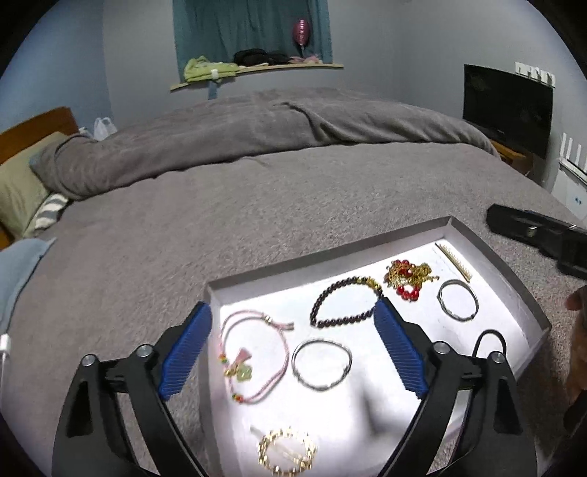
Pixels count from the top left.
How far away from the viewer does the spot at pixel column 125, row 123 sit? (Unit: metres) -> Approx. 1.483 metres
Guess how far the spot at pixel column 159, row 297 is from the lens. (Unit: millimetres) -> Approx. 226 millimetres
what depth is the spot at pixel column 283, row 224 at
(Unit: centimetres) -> Approx. 31.3 centimetres
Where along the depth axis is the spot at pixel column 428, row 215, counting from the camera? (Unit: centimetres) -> Approx. 29.4 centimetres
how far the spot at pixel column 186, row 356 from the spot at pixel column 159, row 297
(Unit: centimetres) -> Approx. 18.7 centimetres
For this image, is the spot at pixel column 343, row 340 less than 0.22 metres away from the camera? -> Yes
